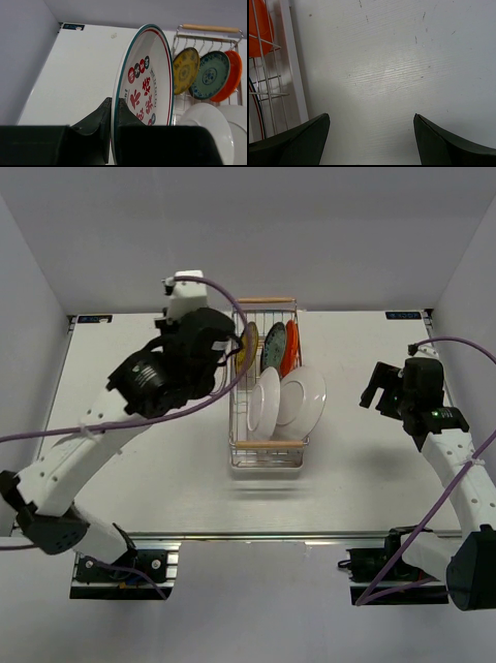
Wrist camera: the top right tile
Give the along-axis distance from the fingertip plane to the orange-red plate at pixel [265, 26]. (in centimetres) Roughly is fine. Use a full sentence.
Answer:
The remaining forward travel before the fingers are even with the orange-red plate at pixel [265, 26] is 18 cm.
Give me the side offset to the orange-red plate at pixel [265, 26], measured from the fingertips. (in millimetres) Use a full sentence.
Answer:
The off-center distance of the orange-red plate at pixel [265, 26] from the gripper centerline is 188 mm to the left.
